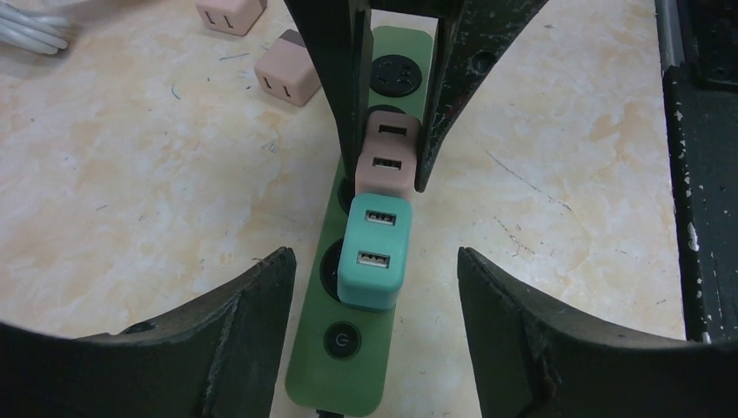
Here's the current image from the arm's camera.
Input: Using the round socket near column 395, row 82 as the anchor, which vertical direction in the image is the teal USB plug near column 372, row 261? Pick up or down.
1: up
2: down
Output: 2
Input: Depth relative to the camera, the round socket near column 395, row 82 vs the teal USB plug near column 372, row 261: closer or farther?
1: farther
2: closer
Output: 1
Input: For the gripper to distance itself from the round socket near column 395, row 82, does it need to move left or right?
1: right
2: left
Output: 2
